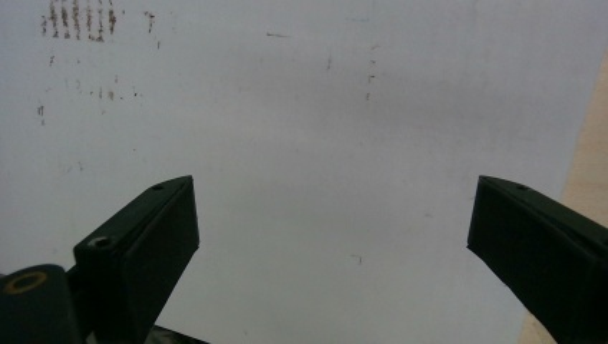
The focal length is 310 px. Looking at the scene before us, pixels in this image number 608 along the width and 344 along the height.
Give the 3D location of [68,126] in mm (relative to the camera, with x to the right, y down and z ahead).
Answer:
(-195, -37, 256)

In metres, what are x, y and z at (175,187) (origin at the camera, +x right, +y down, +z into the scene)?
(-0.036, 0.004, 0.088)

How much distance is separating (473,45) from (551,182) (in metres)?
0.089

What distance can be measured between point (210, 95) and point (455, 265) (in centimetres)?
19.8

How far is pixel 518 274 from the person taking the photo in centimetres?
7.9

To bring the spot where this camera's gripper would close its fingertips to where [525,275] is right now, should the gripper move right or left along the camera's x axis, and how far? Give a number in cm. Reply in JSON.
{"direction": "right", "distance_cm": 4.6}

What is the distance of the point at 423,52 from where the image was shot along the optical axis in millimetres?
182

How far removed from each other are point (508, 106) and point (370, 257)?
12.2 centimetres

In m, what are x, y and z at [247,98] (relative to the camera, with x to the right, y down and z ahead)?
(-0.038, -0.050, 0.213)

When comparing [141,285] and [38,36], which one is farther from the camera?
[38,36]

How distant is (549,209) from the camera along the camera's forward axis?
7.3 centimetres

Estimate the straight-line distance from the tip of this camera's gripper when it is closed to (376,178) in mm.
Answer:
94

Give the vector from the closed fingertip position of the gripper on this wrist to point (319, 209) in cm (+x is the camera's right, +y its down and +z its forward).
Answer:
(0.2, 1.9, 9.9)

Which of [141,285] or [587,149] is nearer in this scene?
[141,285]

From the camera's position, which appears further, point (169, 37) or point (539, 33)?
point (169, 37)

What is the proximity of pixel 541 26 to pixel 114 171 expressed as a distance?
0.303 metres

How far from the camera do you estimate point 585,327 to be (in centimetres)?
6.2

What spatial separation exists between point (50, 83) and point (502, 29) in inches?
12.92

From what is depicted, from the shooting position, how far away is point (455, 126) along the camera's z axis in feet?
0.600

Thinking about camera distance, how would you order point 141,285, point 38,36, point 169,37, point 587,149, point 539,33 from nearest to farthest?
1. point 141,285
2. point 539,33
3. point 587,149
4. point 169,37
5. point 38,36

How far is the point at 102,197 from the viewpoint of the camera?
25.7 cm

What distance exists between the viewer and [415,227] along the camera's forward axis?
0.645ft

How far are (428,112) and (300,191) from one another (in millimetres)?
94

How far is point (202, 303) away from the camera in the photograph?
0.246 meters

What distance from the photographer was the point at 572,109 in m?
0.167

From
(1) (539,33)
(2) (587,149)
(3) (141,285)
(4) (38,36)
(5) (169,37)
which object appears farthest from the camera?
(4) (38,36)

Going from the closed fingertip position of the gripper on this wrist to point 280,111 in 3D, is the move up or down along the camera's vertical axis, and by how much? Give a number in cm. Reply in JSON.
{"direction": "up", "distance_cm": 4.7}
